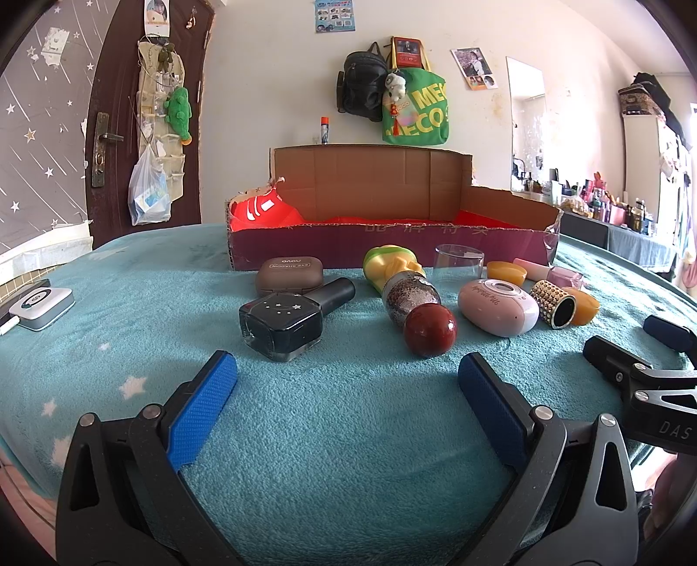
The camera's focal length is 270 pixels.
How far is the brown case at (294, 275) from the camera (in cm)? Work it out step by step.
Real size: about 4.7 cm
Edge pixels: (256, 277), (323, 274)
Size in pixels = sqrt((323 - 256)^2 + (277 - 274)^2) = 67 px
Depth = focal length * real size / size in pixels = 270 * 4.7 / 67 = 18.9 cm
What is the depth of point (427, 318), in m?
0.12
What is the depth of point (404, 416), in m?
0.09
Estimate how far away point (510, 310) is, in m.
0.12
